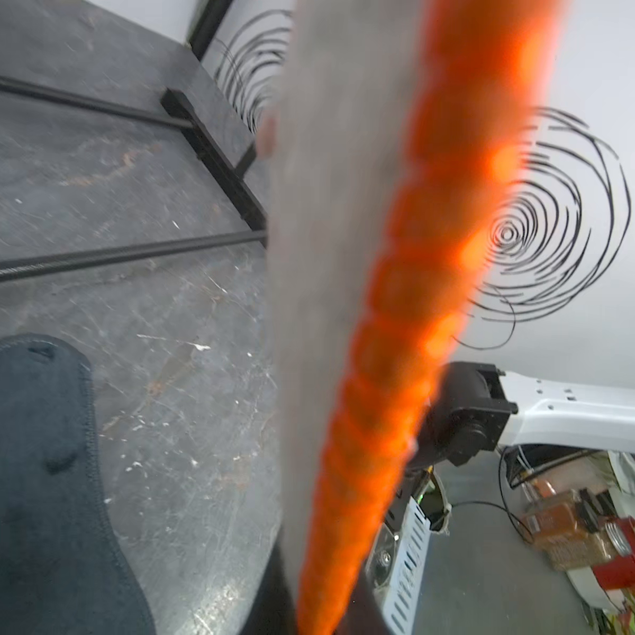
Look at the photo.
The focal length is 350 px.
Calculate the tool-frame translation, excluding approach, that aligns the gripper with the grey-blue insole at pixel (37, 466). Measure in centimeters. Move 16.0 centimeters left and 7.6 centimeters down.
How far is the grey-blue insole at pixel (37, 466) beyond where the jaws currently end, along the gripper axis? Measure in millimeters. 87 millimeters ahead.
